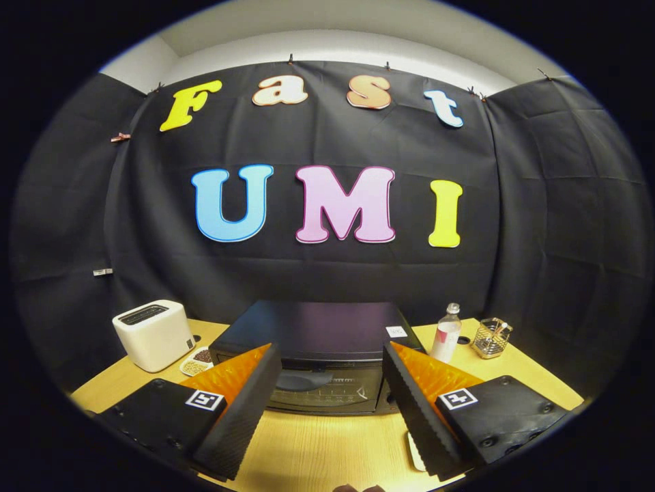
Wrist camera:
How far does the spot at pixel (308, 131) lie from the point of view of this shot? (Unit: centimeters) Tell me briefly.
Roughly 77.7 cm from the viewpoint.
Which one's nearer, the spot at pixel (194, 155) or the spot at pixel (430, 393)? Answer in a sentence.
The spot at pixel (430, 393) is closest.
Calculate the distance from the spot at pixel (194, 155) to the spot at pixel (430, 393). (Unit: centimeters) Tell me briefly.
Around 103.6 cm, point to point.
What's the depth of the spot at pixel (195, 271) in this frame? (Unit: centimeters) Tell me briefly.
Close to 75.5 cm.
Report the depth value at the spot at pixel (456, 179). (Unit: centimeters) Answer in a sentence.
I'd say 83.8 cm.
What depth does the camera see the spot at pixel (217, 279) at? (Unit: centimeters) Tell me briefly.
Roughly 76.8 cm from the viewpoint.
